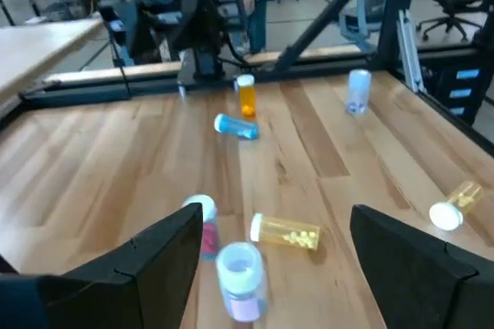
From the tips of the fingers, how far is it to the small yellow bottle at <448, 210>? A rough figure will do. Say it as you would aloud. Twenty-six centimetres.
